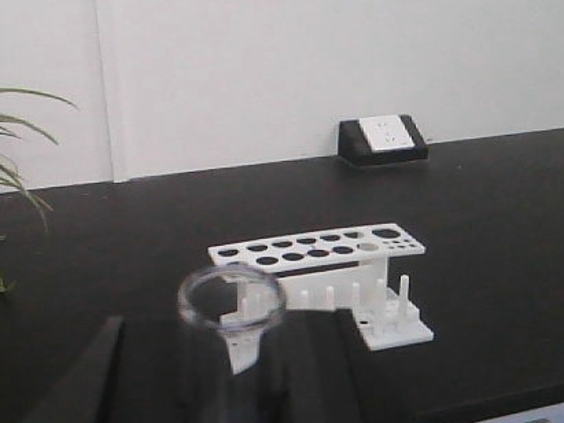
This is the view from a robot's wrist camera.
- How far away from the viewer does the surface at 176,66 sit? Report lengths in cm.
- 118.1 centimeters
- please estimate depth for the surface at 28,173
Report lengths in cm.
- 114.5 centimeters
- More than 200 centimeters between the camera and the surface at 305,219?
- no
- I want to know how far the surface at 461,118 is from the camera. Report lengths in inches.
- 56.3 inches
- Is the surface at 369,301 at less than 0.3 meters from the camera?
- no
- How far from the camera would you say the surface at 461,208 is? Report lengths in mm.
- 1088 millimeters
